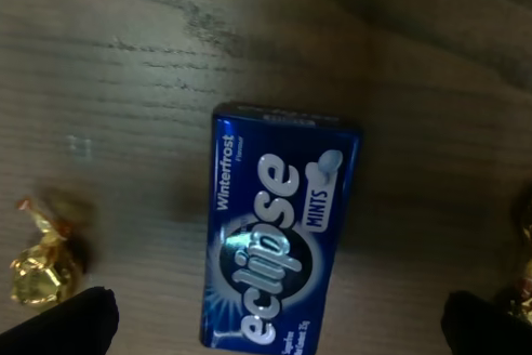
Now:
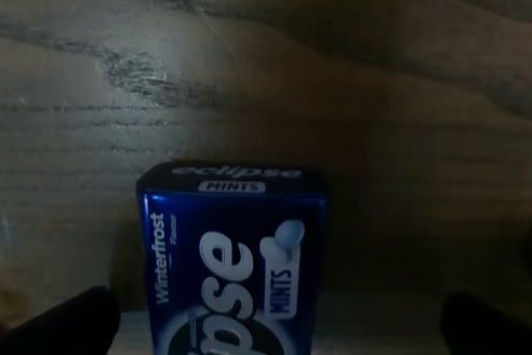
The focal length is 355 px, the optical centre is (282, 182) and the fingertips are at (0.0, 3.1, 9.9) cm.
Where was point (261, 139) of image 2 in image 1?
[307, 90]
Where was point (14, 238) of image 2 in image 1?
[93, 156]
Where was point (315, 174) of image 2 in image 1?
[350, 122]
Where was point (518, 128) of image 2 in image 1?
[520, 101]
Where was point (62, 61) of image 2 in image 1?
[152, 9]
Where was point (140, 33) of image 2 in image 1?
out of view
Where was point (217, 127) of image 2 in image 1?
[272, 77]
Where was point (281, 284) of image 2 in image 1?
[318, 202]
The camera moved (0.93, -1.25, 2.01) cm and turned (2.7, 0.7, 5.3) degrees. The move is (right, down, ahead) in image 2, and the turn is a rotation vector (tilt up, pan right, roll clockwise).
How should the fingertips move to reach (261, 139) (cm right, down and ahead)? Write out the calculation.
Match in image 1: (307, 90)
Lens distortion: small
Without the rotation = (307, 90) rotated by (-2.7, -0.7, -5.3) degrees = (295, 106)
Parallax in x = 295 − 261 = 34 px
Pixels from centre = 295 − 282 = 13 px
Depth = (focal length × move right − pixels from centre × move ahead) ÷ parallax = (355 × 0.93 − 13 × 2.01) ÷ 34 = (330.15 − 26.13) ÷ 34 = 304.02 ÷ 34 = 8.9 cm
Right of the camera = (x − centre x) × depth ÷ focal length = (261 − 282) × 8.9 ÷ 355 = -0.5 cm
Down from the camera = (y − centre y) × depth ÷ focal length = (139 − 182) × 8.9 ÷ 355 = -1.1 cm
From the fingertips = (right, down, depth) − fingertips = (-0.5, -1.1, 8.9) − (0.0, 3.1, 9.9) = (-0.5, -4.2, -1.0) cm
Between the fingers? no
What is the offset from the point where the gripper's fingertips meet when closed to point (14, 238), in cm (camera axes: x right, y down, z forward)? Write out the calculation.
Match in image 1: (93, 156)
Lens distortion: small
Without the rotation = (93, 156) rotated by (-2.7, -0.7, -5.3) degrees = (87, 190)
Parallax in x = 87 − 14 = 73 px
Pixels from centre = 87 − 282 = -195 px
Depth = (focal length × move right − pixels from centre × move ahead) ÷ parallax = (355 × 0.93 − (-195) × 2.01) ÷ 73 = (330.15 − (-391.95)) ÷ 73 = 722.1 ÷ 73 = 9.9 cm
Right of the camera = (x − centre x) × depth ÷ focal length = (14 − 282) × 9.9 ÷ 355 = -7.5 cm
Down from the camera = (y − centre y) × depth ÷ focal length = (238 − 182) × 9.9 ÷ 355 = 1.6 cm
From the fingertips = (right, down, depth) − fingertips = (-7.5, 1.6, 9.9) − (0.0, 3.1, 9.9) = (-7.5, -1.5, 0.0) cm
Between the fingers? no
